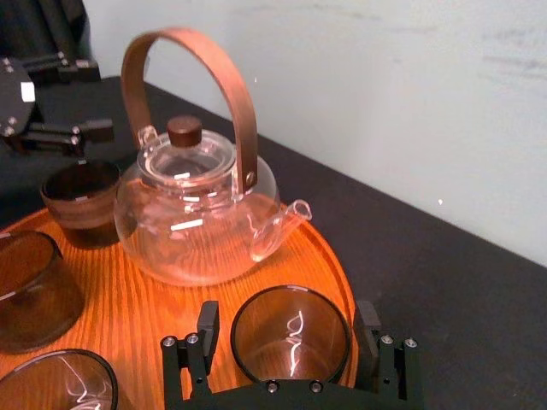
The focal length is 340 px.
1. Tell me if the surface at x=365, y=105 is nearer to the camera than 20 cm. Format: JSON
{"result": false}
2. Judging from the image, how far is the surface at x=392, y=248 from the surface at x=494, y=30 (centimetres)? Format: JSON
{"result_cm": 20.5}
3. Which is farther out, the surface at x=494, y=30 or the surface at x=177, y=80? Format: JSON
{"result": "surface at x=177, y=80"}
